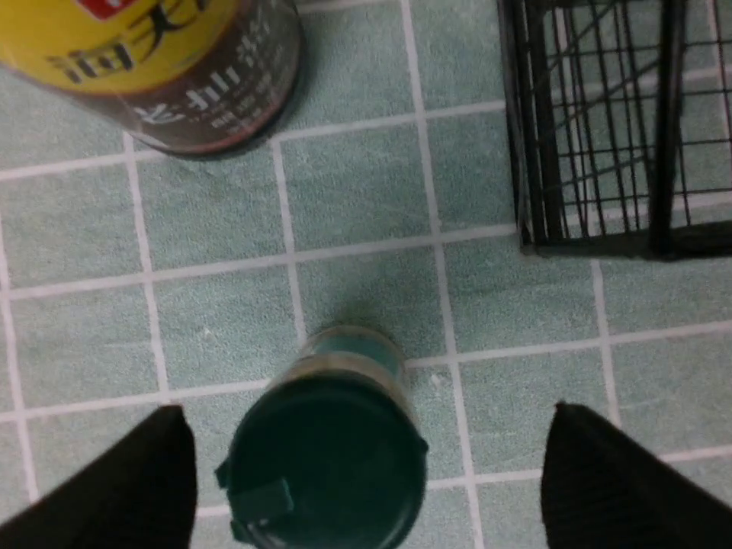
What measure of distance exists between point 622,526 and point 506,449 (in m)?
0.14

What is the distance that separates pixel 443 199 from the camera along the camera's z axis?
0.23 meters

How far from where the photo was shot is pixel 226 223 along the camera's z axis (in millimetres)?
233

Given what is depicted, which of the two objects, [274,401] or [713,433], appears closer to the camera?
[274,401]

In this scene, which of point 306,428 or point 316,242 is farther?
point 316,242

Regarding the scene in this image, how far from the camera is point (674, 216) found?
22.8 centimetres

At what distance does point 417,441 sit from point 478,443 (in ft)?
0.34

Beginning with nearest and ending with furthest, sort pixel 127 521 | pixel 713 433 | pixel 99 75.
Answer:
pixel 127 521 → pixel 99 75 → pixel 713 433

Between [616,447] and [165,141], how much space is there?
0.14 metres

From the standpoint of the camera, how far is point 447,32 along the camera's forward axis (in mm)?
233

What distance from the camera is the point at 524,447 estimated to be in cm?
22.8

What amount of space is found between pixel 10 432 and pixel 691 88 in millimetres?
254

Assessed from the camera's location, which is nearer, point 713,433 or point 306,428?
point 306,428

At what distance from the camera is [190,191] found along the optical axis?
0.23 m

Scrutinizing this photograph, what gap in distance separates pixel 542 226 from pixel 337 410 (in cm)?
11.2

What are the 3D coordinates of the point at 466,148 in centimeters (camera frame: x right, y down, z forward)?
(3.3, -4.2, 23.1)

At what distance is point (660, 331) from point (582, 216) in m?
0.05

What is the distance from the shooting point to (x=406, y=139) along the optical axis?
232 millimetres

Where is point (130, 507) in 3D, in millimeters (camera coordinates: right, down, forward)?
(-30, 30, 88)

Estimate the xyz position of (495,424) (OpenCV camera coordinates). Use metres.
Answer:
(0.043, 0.050, 0.228)

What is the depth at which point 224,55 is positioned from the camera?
143 millimetres

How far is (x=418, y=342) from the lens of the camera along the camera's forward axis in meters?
0.23

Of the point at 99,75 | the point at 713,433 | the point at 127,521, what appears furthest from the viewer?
the point at 713,433
